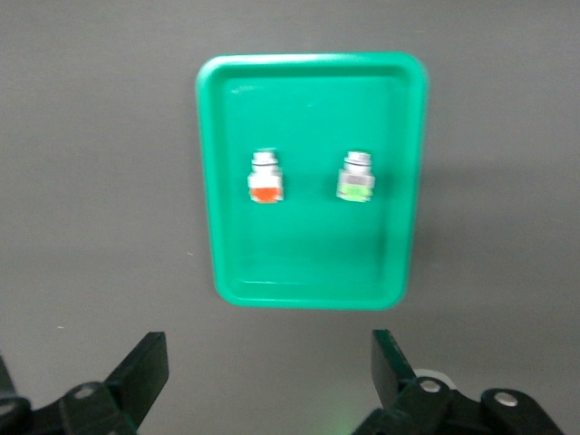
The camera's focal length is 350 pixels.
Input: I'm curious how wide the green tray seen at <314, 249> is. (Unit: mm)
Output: 265 millimeters
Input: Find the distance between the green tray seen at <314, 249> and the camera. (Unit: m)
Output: 0.501 meters
